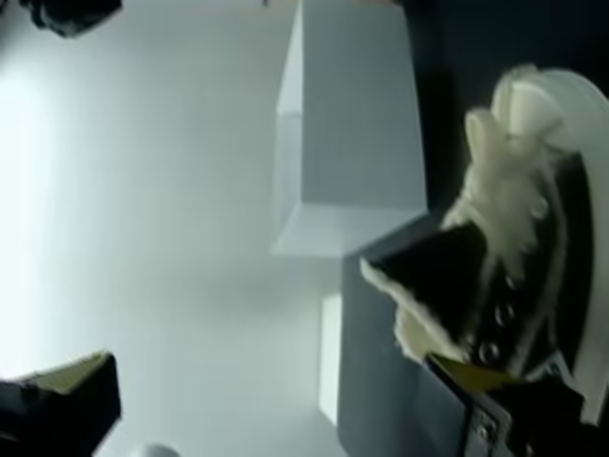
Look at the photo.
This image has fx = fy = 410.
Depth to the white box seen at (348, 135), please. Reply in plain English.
43.6 cm from the camera.
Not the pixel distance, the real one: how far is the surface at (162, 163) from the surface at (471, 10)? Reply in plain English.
154.6 cm
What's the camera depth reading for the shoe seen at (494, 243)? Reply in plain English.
The shoe seen at (494, 243) sits about 17.4 cm away.
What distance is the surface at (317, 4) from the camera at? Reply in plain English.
It's about 46.8 cm away.
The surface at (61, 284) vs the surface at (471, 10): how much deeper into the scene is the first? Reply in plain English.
My estimate is 118.3 cm.
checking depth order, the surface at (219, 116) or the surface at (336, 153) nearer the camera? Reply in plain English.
It's the surface at (336, 153).
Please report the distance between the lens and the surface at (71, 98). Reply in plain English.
I'd estimate 167.8 cm.
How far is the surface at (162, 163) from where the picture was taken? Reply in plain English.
The camera is 167.1 cm from the surface at (162, 163).
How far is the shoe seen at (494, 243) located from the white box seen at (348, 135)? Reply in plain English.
I get 28.5 cm.
